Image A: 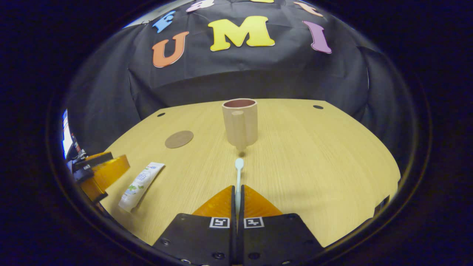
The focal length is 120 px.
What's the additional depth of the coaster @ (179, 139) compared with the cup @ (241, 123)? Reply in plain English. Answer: Around 4.7 inches deeper.
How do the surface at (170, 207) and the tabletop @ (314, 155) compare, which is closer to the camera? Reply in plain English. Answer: The surface at (170, 207) is closer.
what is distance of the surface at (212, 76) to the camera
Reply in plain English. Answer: About 22.5 inches.
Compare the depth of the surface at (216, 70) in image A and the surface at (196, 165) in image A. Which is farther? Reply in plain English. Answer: The surface at (216, 70) in image A, it's more distant.
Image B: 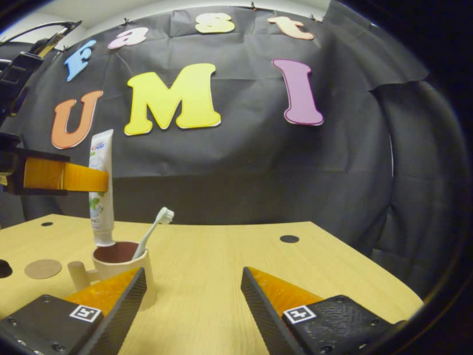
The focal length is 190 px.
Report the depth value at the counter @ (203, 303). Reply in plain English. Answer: It's 8.2 inches away.
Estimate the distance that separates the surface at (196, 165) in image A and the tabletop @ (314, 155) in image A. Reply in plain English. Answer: roughly 10.3 inches
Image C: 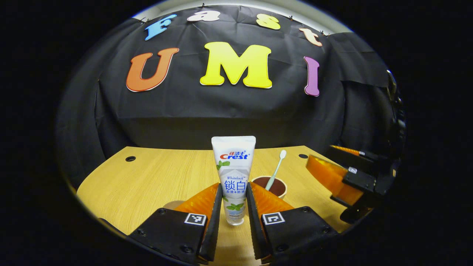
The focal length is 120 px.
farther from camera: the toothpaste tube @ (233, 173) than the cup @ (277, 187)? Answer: nope
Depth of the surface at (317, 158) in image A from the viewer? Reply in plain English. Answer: It's 8.3 inches away.
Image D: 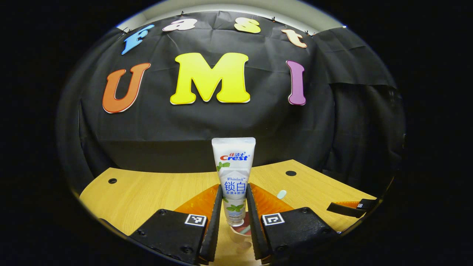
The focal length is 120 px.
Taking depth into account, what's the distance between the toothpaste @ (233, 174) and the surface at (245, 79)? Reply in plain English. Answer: approx 19.3 inches
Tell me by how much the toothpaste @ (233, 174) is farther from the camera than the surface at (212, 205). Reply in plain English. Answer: 1.0 inches behind.
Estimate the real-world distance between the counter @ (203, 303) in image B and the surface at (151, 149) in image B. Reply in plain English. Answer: I get 21.2 inches.
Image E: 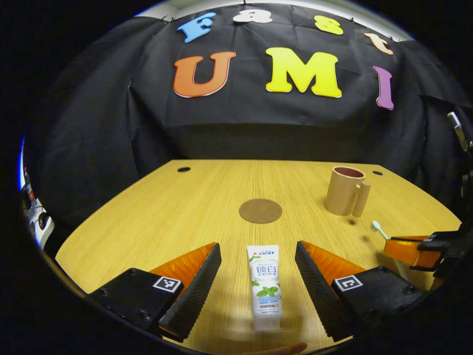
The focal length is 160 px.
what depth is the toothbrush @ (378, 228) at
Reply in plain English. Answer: Its depth is about 6.9 inches.
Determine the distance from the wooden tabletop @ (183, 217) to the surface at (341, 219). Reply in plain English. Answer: The distance is about 12.7 inches.
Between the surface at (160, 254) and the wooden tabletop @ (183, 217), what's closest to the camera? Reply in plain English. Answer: That would be the surface at (160, 254).
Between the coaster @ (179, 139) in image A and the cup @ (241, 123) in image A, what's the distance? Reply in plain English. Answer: roughly 8.9 inches
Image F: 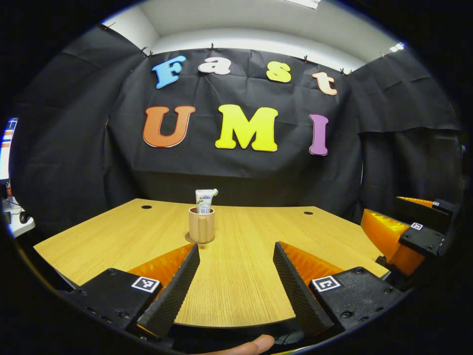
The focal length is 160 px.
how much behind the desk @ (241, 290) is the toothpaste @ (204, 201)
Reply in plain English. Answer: Close to 7.4 inches.
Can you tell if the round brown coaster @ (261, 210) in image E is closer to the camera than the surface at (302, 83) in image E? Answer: yep
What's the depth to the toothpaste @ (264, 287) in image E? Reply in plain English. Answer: 5.3 inches.
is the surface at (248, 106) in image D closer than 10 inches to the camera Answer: nope
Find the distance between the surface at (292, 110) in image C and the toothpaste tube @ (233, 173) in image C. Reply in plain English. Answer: Roughly 22.6 inches in a straight line.
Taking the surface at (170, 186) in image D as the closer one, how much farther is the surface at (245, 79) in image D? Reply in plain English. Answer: I'd say 4.4 inches.
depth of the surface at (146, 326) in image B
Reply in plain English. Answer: 5.3 inches, roughly.
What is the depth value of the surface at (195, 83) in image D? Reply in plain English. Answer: The camera is 16.5 inches from the surface at (195, 83) in image D.
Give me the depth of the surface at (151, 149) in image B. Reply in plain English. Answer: Roughly 22.3 inches.
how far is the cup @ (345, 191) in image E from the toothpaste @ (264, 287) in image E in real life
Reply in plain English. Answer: roughly 9.5 inches
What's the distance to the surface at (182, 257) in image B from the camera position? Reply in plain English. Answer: Somewhere near 13.7 inches.
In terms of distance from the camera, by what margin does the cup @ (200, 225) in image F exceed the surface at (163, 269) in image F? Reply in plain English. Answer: My estimate is 12.0 inches.
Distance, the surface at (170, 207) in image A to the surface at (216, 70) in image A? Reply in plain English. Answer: My estimate is 26.9 inches.
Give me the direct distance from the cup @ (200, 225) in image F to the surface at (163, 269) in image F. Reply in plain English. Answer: Best guess: 12.4 inches.
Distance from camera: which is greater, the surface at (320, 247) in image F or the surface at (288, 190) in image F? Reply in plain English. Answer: The farther one is the surface at (288, 190) in image F.
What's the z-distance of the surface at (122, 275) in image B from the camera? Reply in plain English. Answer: Around 3.9 inches.
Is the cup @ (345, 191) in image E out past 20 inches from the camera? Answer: nope
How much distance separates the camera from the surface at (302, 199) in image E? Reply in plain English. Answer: Around 13.7 inches.
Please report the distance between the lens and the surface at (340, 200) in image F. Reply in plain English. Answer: I'd estimate 33.6 inches.
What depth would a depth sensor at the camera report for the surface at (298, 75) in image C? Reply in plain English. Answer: It's 19.5 inches away.
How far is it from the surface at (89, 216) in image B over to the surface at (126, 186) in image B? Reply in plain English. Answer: Estimated: 9.6 inches.
